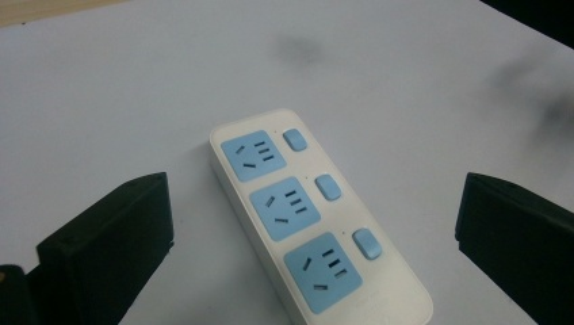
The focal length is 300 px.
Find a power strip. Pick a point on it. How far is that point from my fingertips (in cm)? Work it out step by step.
Where the fingertips would meet: at (312, 182), depth ≈ 11.4 cm
Power strip: at (345, 280), depth ≈ 16.1 cm
Forward = object depth − fingertip depth = 16.1 − 11.4 = 4.7 cm
Right of the fingertips ≈ 2.3 cm
Down from the fingertips ≈ 5.8 cm
Straight-line distance = √(forward² + right² + down²) = √(4.7² + 2.3² + 5.8²) = 7.8 cm
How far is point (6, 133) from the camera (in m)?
0.20
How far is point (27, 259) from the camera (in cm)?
16.5
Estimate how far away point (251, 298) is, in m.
0.17
